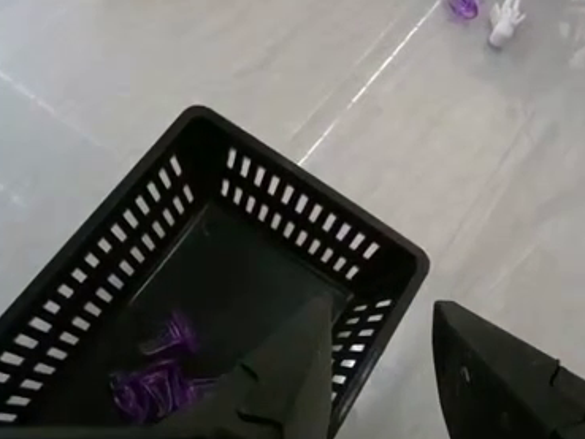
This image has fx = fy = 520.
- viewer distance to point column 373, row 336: 7 in
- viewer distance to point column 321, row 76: 11 in
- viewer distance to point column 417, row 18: 12 in
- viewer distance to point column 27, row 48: 10 in
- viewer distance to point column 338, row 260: 9 in
